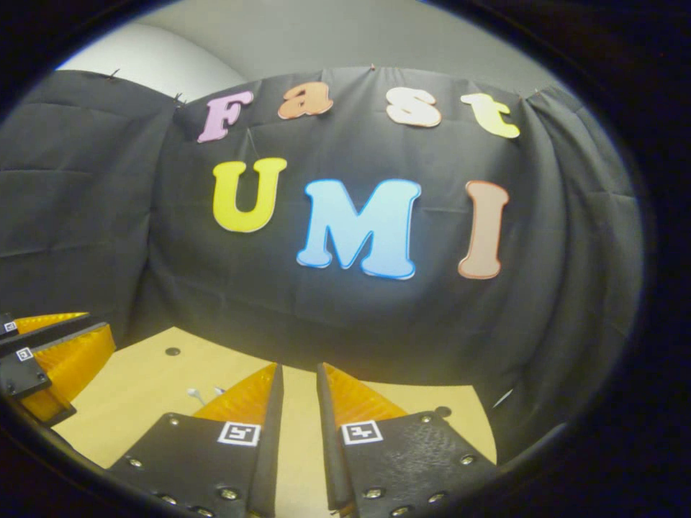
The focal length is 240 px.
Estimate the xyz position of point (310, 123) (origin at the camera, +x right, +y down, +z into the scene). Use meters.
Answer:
(-0.084, -0.473, 0.590)

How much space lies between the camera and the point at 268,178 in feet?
2.006

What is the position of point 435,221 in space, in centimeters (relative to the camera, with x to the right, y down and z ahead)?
(22.9, -10.4, 54.1)

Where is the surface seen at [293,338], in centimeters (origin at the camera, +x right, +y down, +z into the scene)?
(-14.2, 25.9, 61.1)

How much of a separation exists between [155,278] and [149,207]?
1.257 ft

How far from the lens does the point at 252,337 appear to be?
0.637m

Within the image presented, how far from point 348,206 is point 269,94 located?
0.590 meters

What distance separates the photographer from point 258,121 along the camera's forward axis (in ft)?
2.018

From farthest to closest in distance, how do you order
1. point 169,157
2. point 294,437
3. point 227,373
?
point 169,157, point 227,373, point 294,437

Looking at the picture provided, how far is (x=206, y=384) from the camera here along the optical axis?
0.431 metres

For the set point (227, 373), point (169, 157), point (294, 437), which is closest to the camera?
point (294, 437)

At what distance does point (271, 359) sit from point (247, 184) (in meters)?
0.624

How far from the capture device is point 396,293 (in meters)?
0.562

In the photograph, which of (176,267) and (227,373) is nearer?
(227,373)

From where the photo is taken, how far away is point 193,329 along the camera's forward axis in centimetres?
68.8

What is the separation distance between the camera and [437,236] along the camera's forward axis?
54.2 centimetres

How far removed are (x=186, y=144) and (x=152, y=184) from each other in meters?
0.283

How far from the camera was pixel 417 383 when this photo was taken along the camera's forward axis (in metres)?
0.560

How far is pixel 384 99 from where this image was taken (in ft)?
1.808

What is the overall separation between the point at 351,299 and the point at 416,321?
18.3 cm

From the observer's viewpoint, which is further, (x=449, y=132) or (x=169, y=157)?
(x=169, y=157)

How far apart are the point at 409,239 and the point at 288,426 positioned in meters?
0.568

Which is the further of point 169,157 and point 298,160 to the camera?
point 169,157
